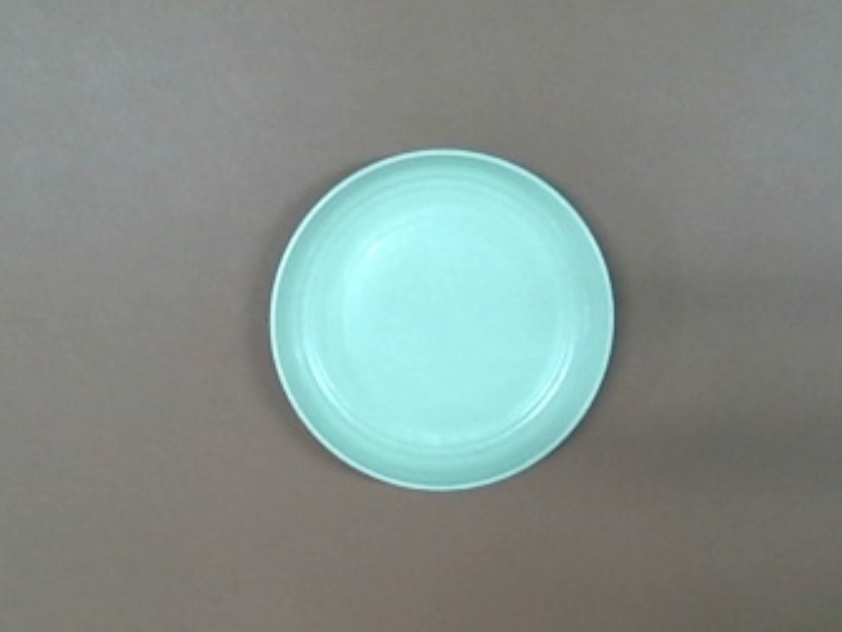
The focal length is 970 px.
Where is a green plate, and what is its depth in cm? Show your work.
Location: (444, 319)
Endpoints: (269, 321), (615, 321)
Span in pixels = 615 - 269 = 346 px
Actual span ~ 20.1 cm
Depth = focal length * actual span / span in pixels = 970 * 20.1 / 346 = 56.3 cm
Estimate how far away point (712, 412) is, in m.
0.605
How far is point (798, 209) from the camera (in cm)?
57.8
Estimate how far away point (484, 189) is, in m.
0.568
